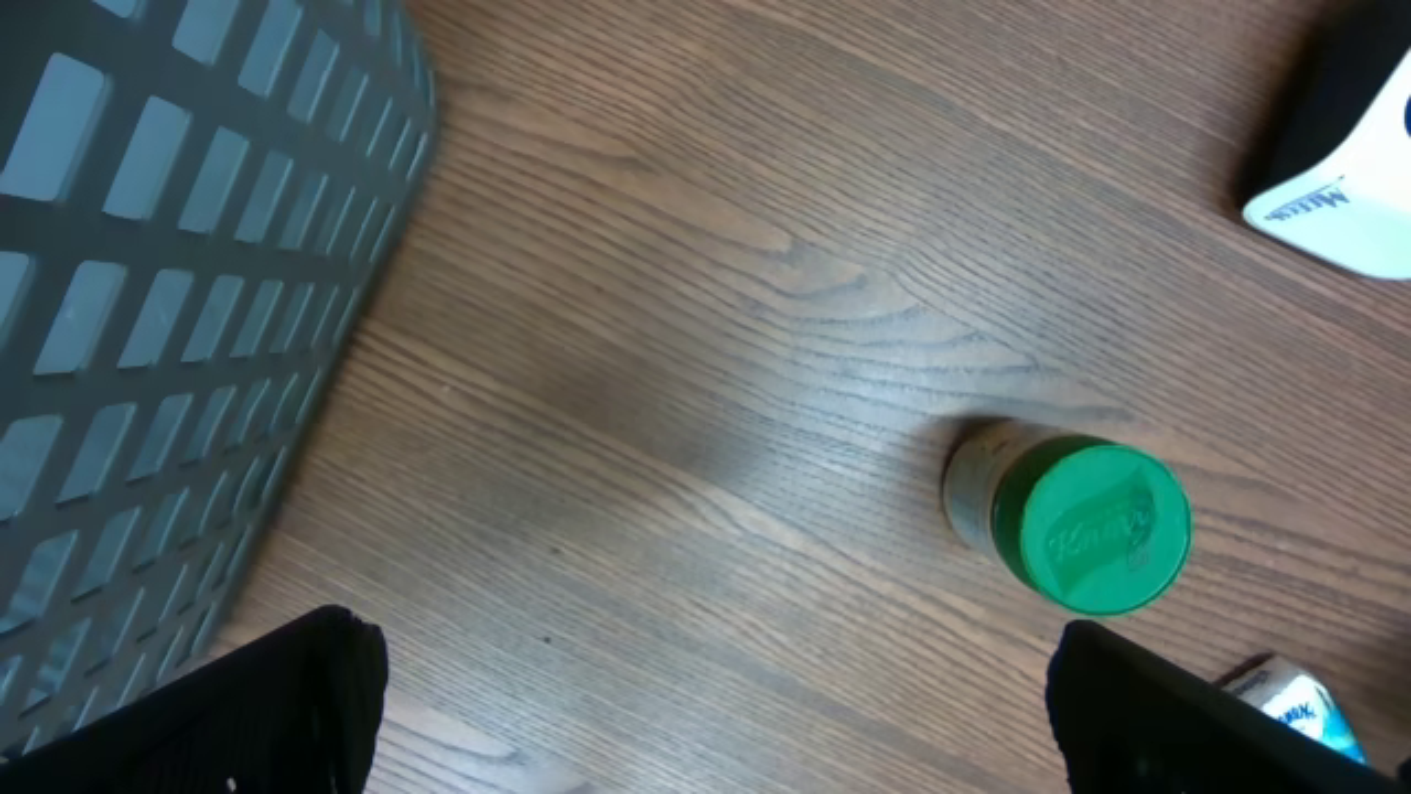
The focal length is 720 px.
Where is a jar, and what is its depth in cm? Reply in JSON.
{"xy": [1065, 503], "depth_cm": 26.2}
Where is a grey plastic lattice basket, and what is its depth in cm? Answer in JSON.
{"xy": [217, 122], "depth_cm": 16.6}
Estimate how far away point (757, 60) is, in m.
0.332
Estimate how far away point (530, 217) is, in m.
0.335
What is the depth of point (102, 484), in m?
0.184
